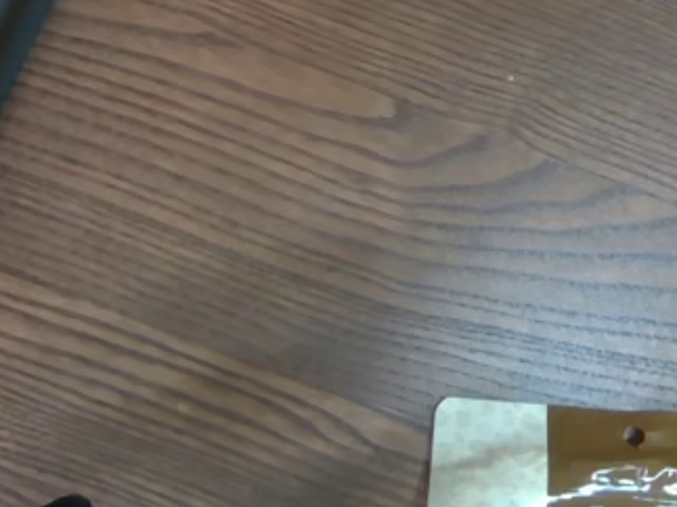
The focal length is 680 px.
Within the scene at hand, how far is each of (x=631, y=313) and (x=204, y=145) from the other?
0.19 m

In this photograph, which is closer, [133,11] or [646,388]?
[646,388]

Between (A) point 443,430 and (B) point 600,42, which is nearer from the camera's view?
(A) point 443,430

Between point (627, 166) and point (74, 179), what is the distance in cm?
22.6

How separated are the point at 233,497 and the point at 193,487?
0.02 meters

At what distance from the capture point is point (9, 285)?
289mm

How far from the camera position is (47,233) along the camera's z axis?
0.958ft

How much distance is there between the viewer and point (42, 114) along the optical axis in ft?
0.99

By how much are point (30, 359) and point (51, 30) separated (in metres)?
0.14

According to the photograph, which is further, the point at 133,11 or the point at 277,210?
the point at 133,11

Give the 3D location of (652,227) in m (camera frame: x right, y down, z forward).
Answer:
(0.130, -0.011, 0.268)

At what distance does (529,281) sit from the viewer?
0.882 ft

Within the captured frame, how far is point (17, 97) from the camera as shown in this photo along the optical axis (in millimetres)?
303

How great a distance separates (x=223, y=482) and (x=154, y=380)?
48mm

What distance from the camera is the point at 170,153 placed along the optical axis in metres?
0.29

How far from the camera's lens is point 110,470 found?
0.895 feet

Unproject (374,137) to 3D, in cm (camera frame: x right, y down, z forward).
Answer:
(1.6, -4.8, 28.6)

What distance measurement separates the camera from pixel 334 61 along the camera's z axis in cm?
29.4

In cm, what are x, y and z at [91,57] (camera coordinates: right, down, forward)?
(-9.9, -8.0, 30.4)

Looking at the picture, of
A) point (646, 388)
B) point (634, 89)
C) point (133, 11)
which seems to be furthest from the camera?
point (133, 11)

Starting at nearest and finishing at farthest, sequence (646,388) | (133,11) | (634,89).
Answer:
(646,388) < (634,89) < (133,11)

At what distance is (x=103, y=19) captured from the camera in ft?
1.01
